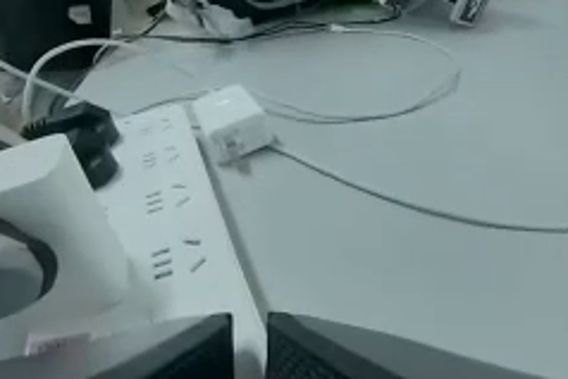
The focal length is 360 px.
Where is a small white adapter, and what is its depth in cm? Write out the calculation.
Pixel: (235, 125)
Edge pixels: (204, 135), (261, 110)
Size in the image = √((261 − 204)² + (135 − 110)²) = 62 px
Actual size ≈ 4.3 cm
Distance from the camera = focal length × actual size / size in the image = 360 × 4.3 / 62 = 25.0 cm
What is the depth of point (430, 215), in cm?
18.7
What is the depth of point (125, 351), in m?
0.079
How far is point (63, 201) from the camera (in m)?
0.107
